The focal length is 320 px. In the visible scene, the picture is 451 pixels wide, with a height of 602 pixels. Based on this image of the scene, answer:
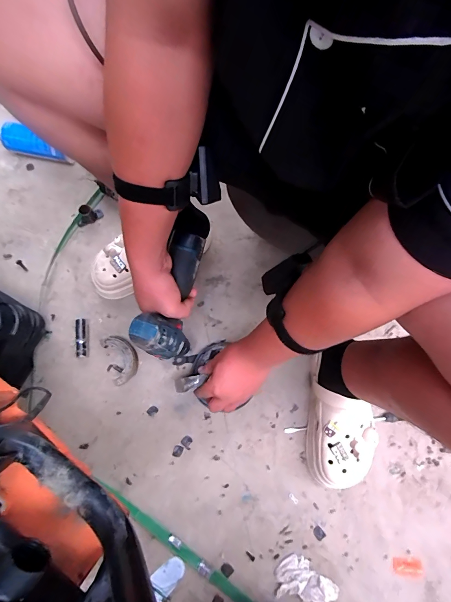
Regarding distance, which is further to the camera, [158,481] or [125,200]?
[158,481]

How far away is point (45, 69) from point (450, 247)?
374 millimetres

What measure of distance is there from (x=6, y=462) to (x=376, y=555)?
2.004 ft

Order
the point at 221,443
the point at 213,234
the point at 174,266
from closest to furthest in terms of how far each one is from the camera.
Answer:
the point at 174,266
the point at 221,443
the point at 213,234

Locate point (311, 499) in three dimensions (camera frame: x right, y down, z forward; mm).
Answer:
(159, 366, 591)

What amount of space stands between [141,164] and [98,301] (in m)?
0.451

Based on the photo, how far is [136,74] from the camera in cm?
26.7

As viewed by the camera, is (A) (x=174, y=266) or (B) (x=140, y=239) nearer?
(B) (x=140, y=239)

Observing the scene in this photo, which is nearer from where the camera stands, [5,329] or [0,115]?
[5,329]

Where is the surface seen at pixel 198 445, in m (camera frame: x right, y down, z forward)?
(-0.050, 0.273, 0.606)

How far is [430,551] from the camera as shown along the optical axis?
1.871 feet

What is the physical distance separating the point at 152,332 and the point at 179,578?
1.474 feet

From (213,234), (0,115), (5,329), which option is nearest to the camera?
(5,329)

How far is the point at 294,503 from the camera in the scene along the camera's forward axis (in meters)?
0.589

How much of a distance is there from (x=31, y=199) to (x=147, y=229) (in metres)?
0.588

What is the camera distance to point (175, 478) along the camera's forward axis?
1.936ft

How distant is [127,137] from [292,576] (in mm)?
701

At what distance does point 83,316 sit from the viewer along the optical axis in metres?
0.685

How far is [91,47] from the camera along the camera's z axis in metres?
0.292

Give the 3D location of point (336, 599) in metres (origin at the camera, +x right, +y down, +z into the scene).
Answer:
(0.190, 0.508, 0.547)

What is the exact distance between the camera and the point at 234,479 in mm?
594

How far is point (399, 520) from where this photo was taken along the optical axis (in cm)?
58.0

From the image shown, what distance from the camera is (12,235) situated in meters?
0.737
